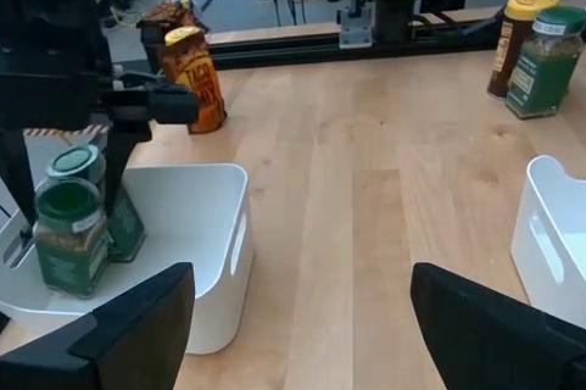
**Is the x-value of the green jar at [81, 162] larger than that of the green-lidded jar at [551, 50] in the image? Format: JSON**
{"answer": "no"}

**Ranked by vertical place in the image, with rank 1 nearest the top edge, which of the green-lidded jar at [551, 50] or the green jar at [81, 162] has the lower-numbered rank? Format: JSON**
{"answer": "the green-lidded jar"}

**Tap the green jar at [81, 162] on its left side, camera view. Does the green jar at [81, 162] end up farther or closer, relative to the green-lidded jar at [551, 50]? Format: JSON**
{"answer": "closer"}

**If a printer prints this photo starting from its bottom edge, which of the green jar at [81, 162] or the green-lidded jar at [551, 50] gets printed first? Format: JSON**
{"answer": "the green jar"}

